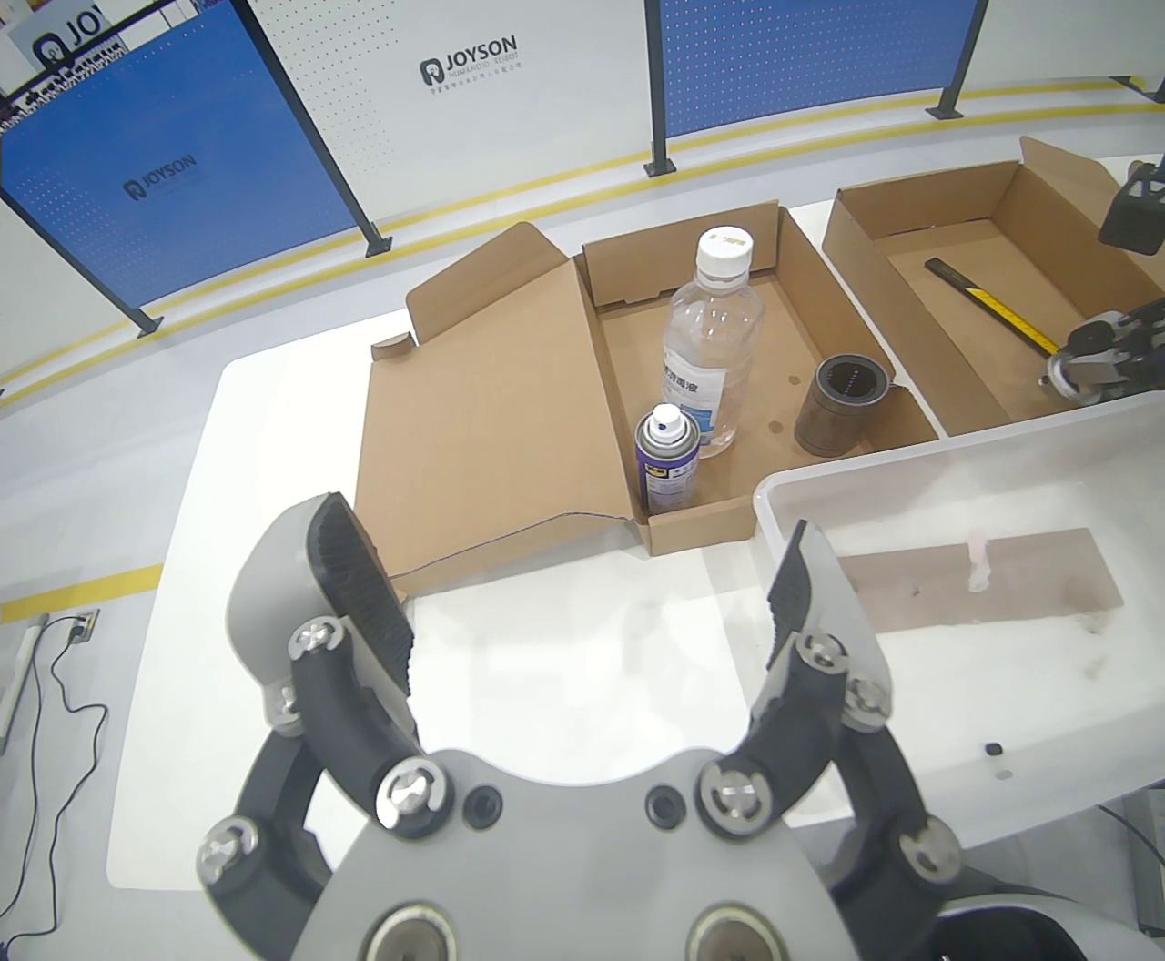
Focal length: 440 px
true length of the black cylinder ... 83 mm
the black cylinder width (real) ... 50 mm
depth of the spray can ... 289 mm
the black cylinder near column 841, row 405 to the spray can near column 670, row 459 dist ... 138 mm
